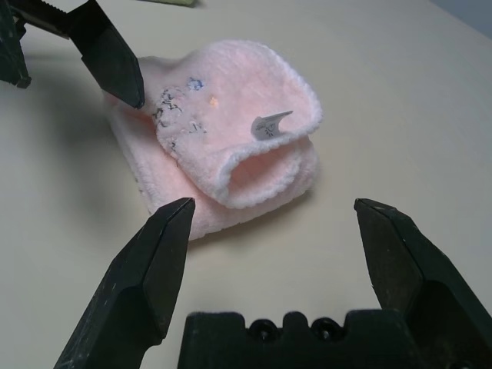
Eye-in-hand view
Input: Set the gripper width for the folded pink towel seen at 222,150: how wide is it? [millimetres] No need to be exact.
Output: 155
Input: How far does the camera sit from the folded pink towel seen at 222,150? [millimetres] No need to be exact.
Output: 190
